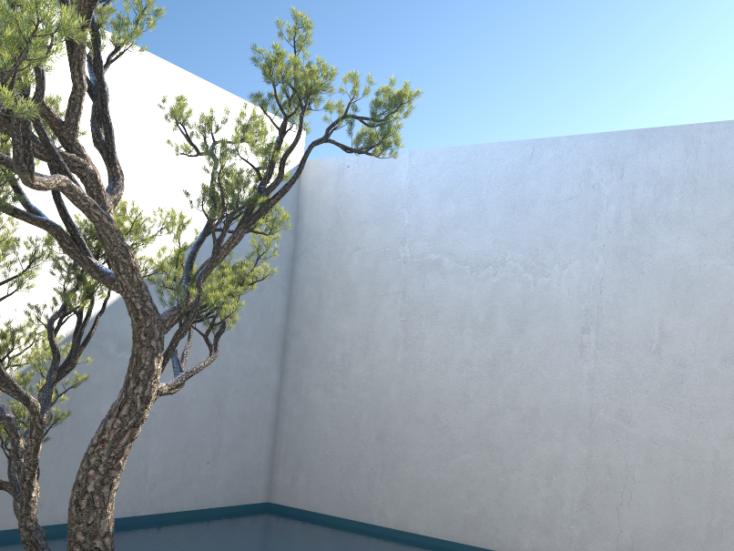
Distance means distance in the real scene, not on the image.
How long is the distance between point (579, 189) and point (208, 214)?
2.76 meters

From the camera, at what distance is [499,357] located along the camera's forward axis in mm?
5364

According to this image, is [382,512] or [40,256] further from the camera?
[382,512]

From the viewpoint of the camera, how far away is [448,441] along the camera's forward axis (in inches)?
215

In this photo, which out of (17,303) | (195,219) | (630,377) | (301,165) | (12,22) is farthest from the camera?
(195,219)

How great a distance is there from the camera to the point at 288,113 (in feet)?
11.2

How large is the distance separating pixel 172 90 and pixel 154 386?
2993 millimetres

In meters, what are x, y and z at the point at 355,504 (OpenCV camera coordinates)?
(-0.08, 1.68, 5.81)

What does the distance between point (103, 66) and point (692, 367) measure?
3.52 metres

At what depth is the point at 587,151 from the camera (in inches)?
207

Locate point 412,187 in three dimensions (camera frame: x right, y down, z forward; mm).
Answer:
(332, -645, 5987)

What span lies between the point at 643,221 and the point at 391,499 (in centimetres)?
255

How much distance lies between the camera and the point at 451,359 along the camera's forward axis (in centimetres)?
556

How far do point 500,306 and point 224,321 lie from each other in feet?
7.59

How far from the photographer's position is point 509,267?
544 cm

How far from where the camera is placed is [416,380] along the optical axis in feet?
18.7

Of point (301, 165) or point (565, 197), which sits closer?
point (301, 165)

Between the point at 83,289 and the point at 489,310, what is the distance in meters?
2.71

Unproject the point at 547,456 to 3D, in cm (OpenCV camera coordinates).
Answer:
(116, 116, 505)

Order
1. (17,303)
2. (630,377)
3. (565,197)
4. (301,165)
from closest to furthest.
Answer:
1. (301,165)
2. (17,303)
3. (630,377)
4. (565,197)

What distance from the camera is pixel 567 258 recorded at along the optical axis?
5.21 m

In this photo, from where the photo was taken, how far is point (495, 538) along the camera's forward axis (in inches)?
203

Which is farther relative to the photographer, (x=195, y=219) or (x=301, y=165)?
(x=195, y=219)
